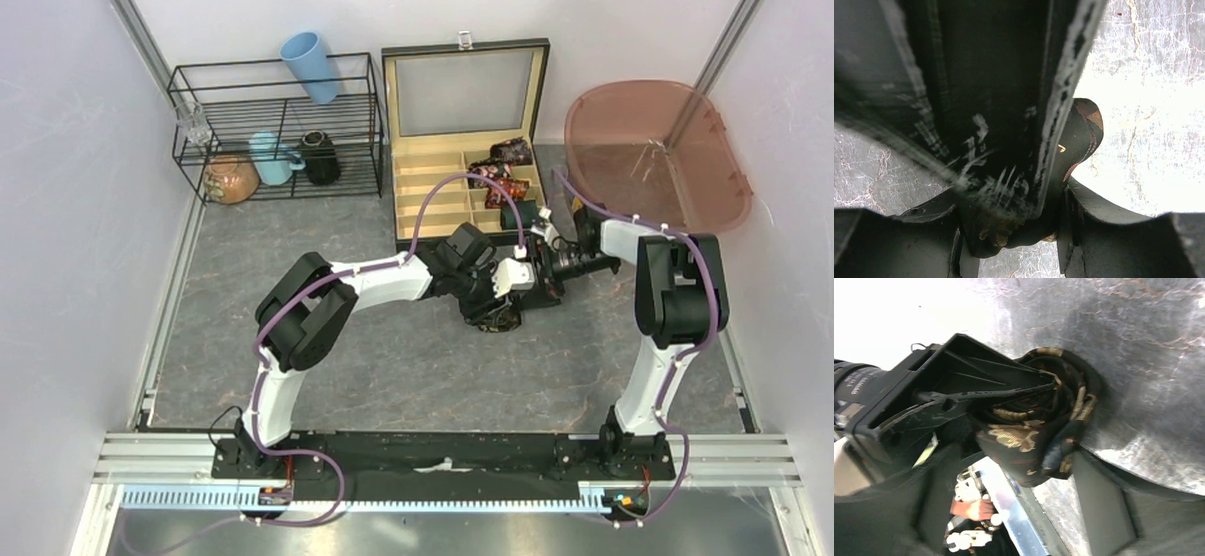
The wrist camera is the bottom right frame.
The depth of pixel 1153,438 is 12.2 cm.
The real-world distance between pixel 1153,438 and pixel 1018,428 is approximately 7.4 cm.
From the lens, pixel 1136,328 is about 10.6 cm away.
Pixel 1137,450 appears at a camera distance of 13.5 cm.
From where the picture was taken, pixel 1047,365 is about 16.0 cm away.
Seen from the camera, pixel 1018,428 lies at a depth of 13.3 cm.
